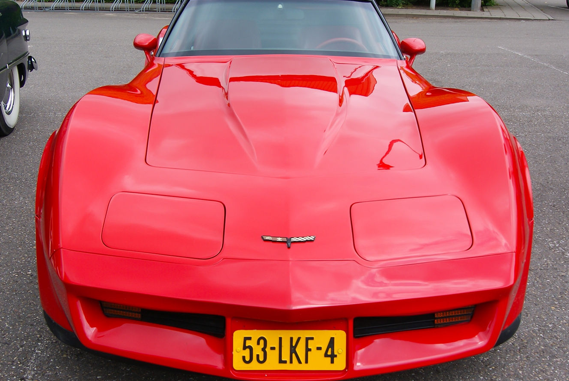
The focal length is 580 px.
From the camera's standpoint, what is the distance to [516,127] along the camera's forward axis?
201 inches

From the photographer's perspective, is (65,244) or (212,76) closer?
(65,244)

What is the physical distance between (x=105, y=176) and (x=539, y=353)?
1721mm

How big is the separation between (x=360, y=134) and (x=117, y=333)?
3.66 feet

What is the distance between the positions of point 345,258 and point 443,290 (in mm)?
295

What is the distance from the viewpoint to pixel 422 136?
7.33ft

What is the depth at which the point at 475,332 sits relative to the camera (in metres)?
1.78

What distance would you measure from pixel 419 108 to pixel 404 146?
0.36m

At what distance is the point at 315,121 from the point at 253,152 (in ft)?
1.08

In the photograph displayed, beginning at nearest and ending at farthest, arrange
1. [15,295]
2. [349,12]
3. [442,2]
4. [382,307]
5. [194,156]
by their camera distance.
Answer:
[382,307] → [194,156] → [15,295] → [349,12] → [442,2]

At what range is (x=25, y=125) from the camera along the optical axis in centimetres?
501

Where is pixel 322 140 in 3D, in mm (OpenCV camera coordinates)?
(140, -183, 2137)

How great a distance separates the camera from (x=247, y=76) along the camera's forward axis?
2674 mm

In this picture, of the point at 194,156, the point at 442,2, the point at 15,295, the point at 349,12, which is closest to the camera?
the point at 194,156

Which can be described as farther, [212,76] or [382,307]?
[212,76]

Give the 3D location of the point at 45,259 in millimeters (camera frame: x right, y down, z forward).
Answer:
(-755, 218, 1835)

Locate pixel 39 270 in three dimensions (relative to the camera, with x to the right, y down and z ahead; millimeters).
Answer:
(-802, 262, 1897)

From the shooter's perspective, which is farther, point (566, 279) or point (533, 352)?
point (566, 279)

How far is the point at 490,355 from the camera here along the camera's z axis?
2176mm

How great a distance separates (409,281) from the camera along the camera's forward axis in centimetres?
168

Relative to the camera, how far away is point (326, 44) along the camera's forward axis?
10.5ft

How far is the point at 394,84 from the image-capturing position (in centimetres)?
271

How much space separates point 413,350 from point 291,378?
1.23ft
